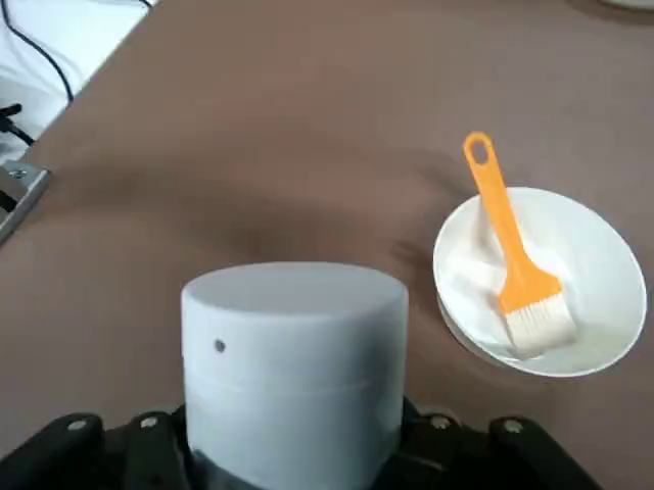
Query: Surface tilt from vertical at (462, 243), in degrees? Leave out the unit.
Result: 47
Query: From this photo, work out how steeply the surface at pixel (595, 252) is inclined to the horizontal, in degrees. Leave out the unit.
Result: 43
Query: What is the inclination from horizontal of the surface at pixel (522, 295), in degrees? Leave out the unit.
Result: 28
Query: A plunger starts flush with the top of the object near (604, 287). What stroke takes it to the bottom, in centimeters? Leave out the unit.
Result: 3.6
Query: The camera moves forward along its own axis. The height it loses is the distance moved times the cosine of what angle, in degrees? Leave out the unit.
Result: 28
